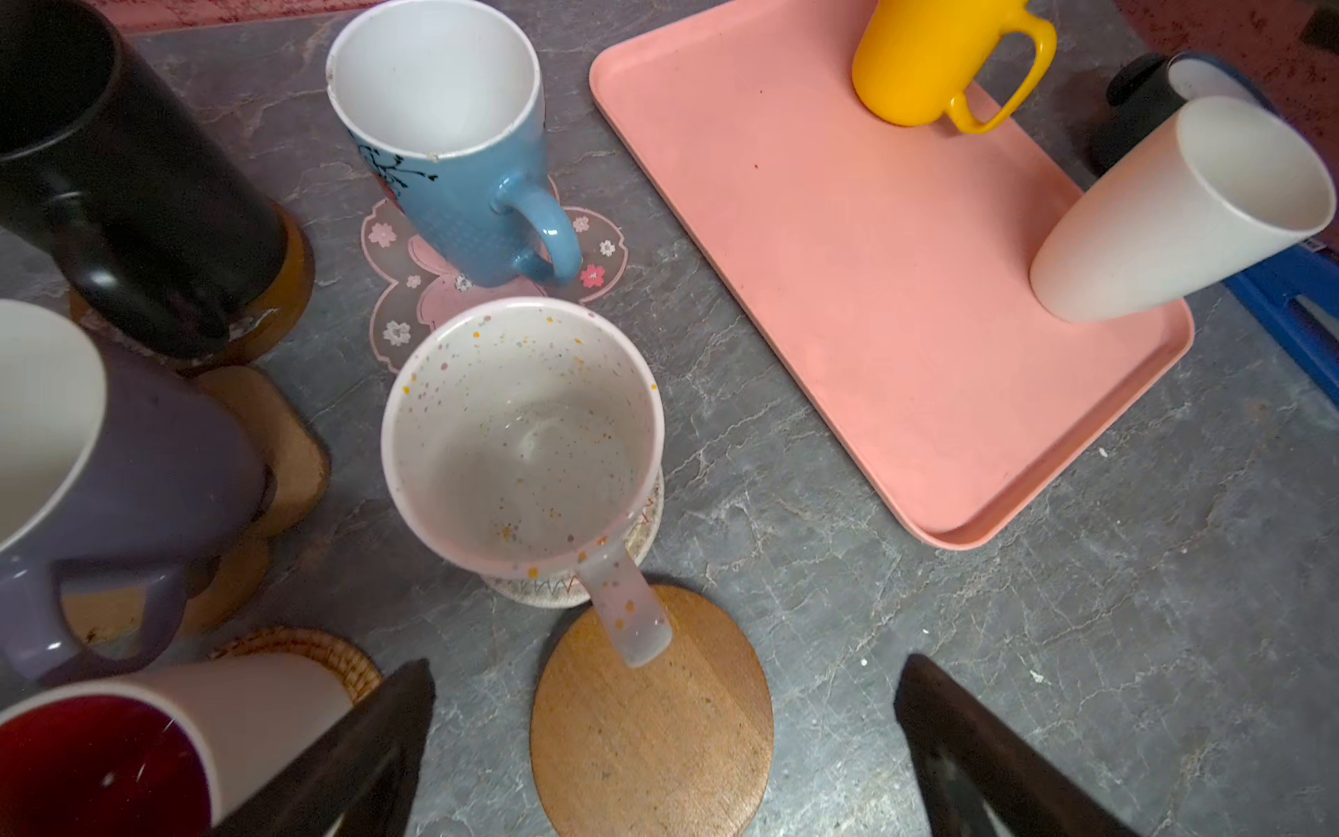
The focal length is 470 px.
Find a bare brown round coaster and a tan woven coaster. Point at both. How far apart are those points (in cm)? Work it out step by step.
Bare brown round coaster: pixel (651, 732), depth ≈ 21.0 cm
Tan woven coaster: pixel (318, 644), depth ≈ 21.2 cm
Offset in the image plane ≈ 15.4 cm
Depth offset = 21.2 - 21.0 = 0.2 cm
Straight-line distance = √(offset in the image plane² + depth offset²) = √(15.4² + 0.2²) = 15.4 cm
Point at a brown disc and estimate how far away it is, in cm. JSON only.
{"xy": [290, 291], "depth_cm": 25.6}
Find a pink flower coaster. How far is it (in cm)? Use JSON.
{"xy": [405, 291], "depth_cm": 27.1}
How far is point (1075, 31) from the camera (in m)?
0.42
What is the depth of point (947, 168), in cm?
34.8
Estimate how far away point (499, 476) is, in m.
0.23
